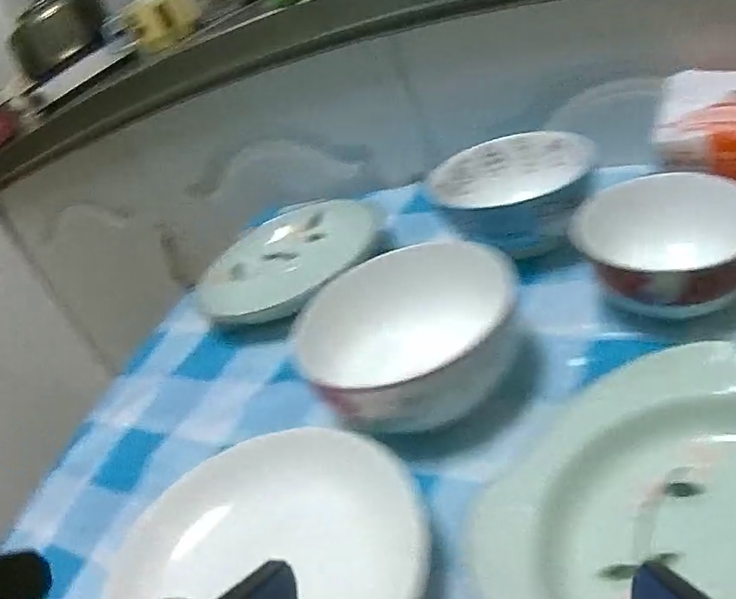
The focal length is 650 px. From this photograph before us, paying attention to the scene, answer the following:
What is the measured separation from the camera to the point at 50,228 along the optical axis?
2.979 ft

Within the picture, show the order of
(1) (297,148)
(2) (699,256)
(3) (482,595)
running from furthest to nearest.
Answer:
(1) (297,148)
(2) (699,256)
(3) (482,595)

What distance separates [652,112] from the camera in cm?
45.5

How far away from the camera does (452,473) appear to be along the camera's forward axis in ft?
0.982

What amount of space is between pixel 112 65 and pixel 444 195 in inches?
31.72

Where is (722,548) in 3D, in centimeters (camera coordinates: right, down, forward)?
(12.9, 8.9, 19.8)

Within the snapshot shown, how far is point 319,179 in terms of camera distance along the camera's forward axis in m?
0.645

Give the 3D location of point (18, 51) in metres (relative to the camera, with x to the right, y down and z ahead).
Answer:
(-0.621, -0.456, 0.961)

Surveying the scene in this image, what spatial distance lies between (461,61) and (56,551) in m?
0.466

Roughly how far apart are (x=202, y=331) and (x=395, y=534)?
307 millimetres

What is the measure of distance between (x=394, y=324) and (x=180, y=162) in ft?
1.434

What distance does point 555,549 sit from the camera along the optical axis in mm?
219

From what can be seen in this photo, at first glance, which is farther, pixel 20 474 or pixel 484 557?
pixel 20 474

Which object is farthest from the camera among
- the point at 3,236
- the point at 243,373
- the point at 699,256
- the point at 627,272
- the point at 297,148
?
the point at 3,236

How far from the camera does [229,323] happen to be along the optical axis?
50.6cm

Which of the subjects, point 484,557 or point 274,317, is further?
point 274,317

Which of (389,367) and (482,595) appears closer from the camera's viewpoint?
(482,595)

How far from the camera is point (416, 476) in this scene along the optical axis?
0.307 meters

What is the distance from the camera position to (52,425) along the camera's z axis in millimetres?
1003

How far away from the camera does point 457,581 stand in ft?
0.811

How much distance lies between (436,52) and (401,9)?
0.050 meters

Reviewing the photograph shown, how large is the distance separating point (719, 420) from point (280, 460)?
21.1 cm

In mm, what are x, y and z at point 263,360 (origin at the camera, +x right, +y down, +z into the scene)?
(-73, 41, 445)
